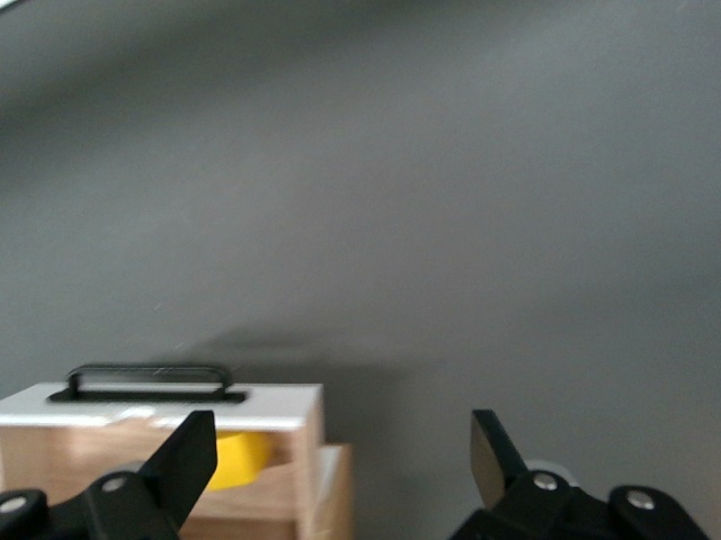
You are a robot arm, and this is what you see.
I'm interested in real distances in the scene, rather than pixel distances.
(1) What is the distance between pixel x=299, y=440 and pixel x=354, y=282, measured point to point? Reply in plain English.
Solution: Roughly 20.6 cm.
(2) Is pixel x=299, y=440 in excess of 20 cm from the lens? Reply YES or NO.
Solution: YES
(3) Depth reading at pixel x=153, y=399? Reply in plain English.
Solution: Looks like 43.1 cm.
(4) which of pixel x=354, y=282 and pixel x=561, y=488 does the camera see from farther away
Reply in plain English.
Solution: Pixel x=354, y=282, it's more distant.
